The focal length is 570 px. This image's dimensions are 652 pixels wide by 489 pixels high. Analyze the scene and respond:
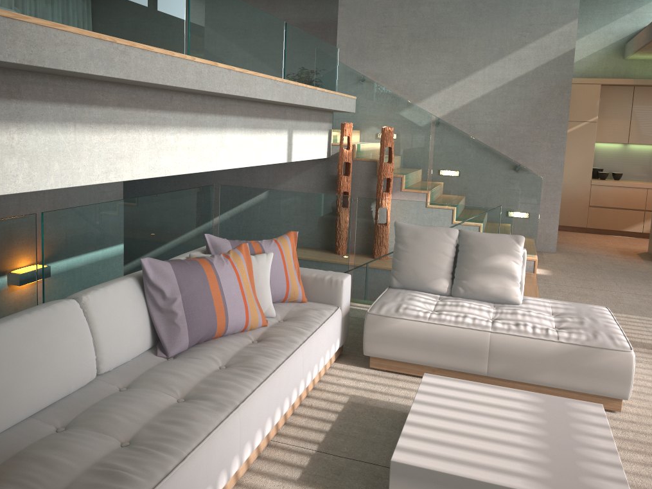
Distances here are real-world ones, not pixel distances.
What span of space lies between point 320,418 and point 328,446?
0.90 ft

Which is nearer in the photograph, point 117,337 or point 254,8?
point 117,337

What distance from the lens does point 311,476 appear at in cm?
267

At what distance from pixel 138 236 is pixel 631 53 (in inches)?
325

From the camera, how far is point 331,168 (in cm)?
720

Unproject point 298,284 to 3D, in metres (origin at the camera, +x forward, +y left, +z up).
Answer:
(3.80, 0.18, -0.27)

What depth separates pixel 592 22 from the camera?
31.1 feet

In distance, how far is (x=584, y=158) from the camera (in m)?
9.39

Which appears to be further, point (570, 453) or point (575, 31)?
point (575, 31)

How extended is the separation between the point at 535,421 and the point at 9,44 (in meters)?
2.81

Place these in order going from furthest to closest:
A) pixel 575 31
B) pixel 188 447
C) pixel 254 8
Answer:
pixel 575 31 → pixel 254 8 → pixel 188 447

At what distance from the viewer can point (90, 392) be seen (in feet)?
8.26

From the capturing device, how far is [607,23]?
9.43 metres

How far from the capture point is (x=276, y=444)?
9.57 feet

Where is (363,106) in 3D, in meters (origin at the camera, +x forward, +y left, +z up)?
(7.01, -0.47, 1.73)

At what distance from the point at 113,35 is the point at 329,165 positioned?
4.36m

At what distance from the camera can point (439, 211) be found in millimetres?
4841

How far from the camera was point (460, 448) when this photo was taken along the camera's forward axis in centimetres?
249

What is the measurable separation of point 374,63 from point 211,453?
22.9 feet

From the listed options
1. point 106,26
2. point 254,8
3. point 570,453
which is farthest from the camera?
point 254,8

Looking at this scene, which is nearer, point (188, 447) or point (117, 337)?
point (188, 447)

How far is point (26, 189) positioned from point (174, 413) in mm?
1311

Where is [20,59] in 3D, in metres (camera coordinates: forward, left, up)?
(2.23, 1.23, 0.74)
